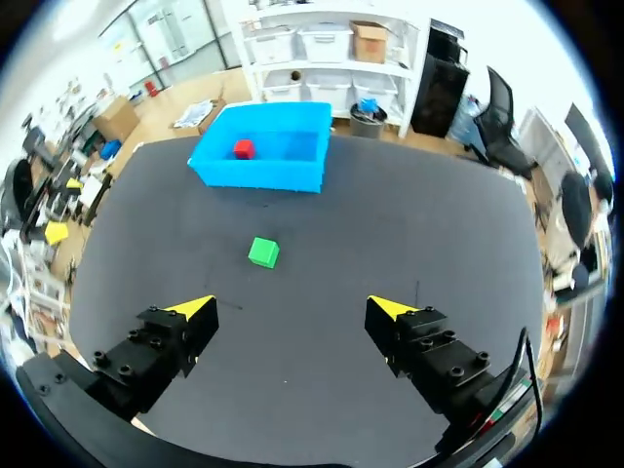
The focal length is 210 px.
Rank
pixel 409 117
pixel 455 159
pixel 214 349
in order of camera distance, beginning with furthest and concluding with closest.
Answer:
1. pixel 409 117
2. pixel 455 159
3. pixel 214 349

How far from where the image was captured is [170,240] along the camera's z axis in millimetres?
317

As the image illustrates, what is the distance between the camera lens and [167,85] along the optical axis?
2.584m

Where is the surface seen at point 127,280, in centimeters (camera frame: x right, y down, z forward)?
(-34.2, 10.4, 29.0)

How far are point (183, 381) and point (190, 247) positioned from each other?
0.736ft

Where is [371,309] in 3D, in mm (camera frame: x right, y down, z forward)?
(39, 45, 103)

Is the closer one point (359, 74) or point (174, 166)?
point (174, 166)

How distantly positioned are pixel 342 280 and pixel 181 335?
0.734ft

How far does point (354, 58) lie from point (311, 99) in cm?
46.8

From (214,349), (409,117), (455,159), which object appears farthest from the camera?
(409,117)

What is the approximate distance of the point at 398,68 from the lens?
861 mm

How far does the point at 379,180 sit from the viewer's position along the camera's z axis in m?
0.322

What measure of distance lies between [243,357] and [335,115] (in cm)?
151.5

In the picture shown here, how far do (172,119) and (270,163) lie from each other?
2483mm

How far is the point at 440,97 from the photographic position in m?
1.011

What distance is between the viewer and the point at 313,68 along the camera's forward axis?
1.153 m

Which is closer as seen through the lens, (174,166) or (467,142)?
(174,166)

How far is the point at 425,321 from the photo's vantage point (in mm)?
67

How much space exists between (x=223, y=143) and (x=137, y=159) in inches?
13.56

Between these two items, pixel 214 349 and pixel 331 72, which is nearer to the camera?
pixel 214 349

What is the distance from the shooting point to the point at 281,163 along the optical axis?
27.0 cm

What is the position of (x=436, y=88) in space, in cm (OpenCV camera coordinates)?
(95.4, -98.4, 96.0)

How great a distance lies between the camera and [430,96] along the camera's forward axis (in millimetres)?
1040
